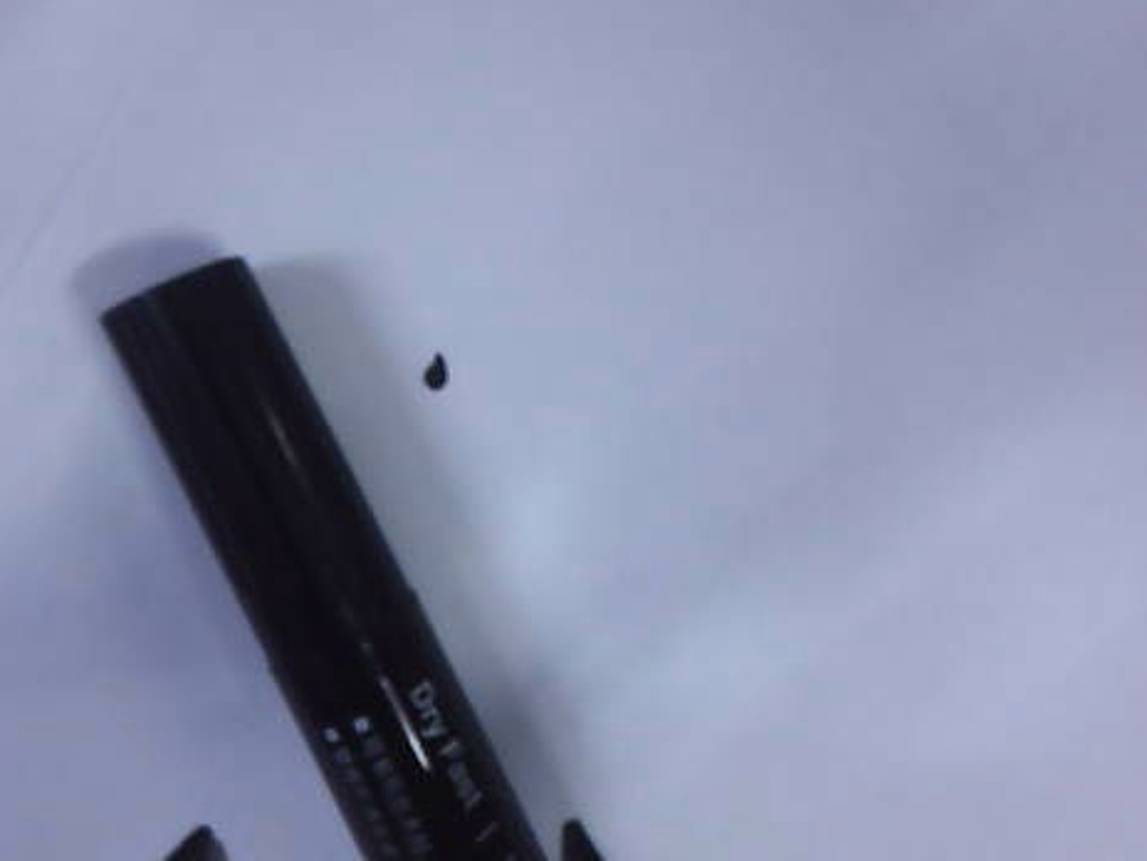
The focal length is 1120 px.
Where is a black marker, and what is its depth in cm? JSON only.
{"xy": [357, 664], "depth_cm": 10.8}
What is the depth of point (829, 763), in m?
0.130
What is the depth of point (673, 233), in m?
0.121
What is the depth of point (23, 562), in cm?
12.0
